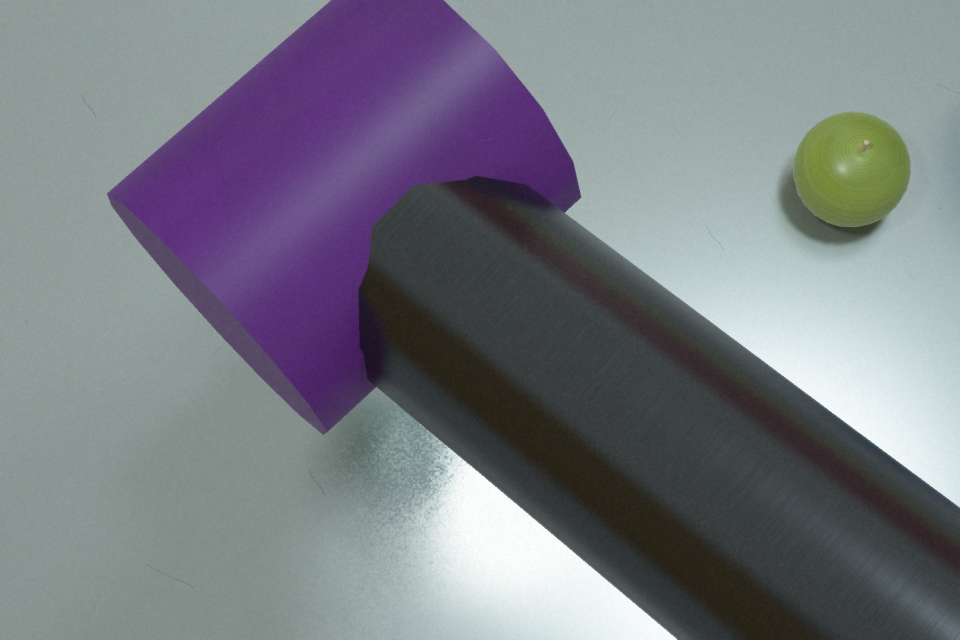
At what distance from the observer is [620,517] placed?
1.241ft

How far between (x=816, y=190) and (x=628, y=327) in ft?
1.670

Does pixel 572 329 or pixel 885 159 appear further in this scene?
pixel 885 159

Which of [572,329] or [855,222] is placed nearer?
[572,329]

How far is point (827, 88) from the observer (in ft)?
3.060

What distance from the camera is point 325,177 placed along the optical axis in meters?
0.404

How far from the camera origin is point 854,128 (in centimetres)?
86.8

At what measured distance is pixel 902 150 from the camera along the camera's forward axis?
87.1 centimetres

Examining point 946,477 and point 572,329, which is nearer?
point 572,329

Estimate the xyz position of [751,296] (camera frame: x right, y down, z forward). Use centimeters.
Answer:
(14.5, -1.3, 90.0)

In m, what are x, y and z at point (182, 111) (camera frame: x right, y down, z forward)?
(-0.165, -0.116, 0.934)

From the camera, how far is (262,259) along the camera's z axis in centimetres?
39.8

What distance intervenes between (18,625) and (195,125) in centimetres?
50.4

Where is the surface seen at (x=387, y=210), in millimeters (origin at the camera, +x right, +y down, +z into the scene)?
(-22, -26, 407)

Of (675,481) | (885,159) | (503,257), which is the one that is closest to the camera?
(675,481)

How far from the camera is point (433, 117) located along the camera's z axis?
1.341 ft

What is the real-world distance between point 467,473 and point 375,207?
0.483 meters

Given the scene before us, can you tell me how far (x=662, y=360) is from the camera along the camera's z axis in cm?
38.3

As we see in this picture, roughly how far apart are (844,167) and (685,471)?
0.523 metres

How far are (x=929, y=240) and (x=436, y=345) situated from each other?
1.873ft

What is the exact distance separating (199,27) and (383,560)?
0.319 metres

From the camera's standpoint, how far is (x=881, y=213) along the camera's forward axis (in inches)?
34.51

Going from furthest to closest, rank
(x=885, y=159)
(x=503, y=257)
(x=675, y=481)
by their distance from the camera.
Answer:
(x=885, y=159)
(x=503, y=257)
(x=675, y=481)
